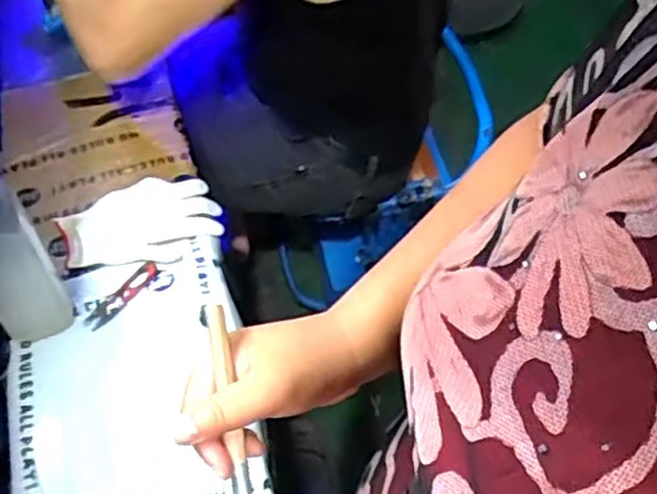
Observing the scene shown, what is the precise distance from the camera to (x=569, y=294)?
0.819ft

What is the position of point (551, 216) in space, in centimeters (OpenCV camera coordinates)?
(8.2, -1.1, 26.6)

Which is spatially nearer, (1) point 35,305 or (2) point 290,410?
(2) point 290,410

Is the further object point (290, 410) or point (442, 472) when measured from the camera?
point (290, 410)

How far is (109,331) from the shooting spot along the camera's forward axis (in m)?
0.83

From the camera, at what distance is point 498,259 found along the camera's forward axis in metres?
0.28

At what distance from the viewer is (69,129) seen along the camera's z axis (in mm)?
1052

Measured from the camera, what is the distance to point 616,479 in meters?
0.21

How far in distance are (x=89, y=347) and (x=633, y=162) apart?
70.1 centimetres

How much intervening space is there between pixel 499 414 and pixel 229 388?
18.5 centimetres

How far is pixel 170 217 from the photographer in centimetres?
92.0

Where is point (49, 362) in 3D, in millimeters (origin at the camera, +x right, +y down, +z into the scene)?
(-312, 131, 804)

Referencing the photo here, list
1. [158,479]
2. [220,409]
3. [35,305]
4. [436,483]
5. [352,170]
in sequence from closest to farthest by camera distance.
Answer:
[436,483] → [220,409] → [158,479] → [35,305] → [352,170]

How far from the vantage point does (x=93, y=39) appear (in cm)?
90.4

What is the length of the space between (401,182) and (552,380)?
3.390ft

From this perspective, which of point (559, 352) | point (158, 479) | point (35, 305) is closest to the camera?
point (559, 352)

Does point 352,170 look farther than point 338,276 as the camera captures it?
No

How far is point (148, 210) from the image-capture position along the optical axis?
3.020 ft

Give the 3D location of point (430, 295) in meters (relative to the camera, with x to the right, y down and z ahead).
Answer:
(0.046, 0.022, 0.323)

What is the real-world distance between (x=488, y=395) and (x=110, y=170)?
824 millimetres

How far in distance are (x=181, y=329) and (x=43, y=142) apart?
15.19 inches

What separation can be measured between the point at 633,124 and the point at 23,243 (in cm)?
64.6

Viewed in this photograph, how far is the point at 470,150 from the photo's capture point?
1.31 m
